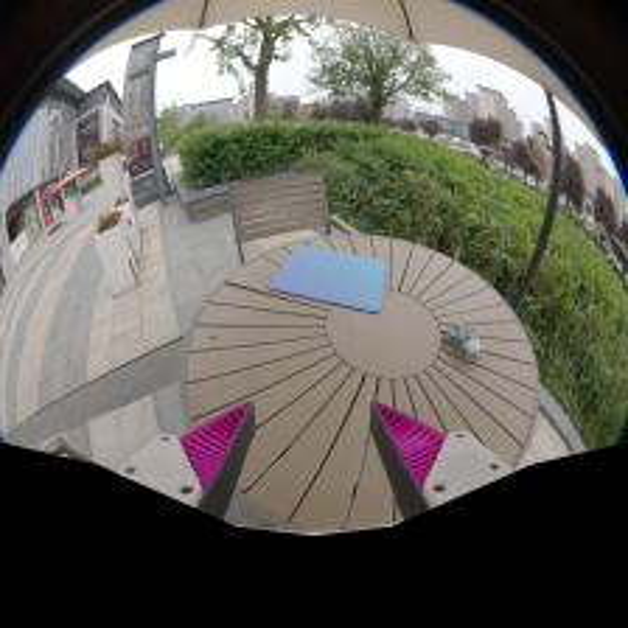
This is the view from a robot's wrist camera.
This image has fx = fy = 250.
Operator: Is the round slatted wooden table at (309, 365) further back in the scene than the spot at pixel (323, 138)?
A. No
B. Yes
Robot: A
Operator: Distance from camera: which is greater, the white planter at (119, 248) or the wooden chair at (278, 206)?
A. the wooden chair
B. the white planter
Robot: B
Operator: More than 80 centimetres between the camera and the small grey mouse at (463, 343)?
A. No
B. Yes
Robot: A
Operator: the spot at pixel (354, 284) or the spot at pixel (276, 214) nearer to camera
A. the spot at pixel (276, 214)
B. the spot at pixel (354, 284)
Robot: B
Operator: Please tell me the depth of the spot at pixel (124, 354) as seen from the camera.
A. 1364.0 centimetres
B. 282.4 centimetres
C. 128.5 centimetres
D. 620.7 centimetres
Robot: C
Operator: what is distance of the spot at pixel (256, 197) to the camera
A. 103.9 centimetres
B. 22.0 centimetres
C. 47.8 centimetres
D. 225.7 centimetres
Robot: A
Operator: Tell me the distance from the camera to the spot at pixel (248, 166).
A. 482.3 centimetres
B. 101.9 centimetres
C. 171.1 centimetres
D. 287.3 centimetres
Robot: D
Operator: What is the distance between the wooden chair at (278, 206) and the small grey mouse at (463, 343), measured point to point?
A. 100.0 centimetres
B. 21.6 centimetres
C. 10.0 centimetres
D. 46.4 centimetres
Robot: A
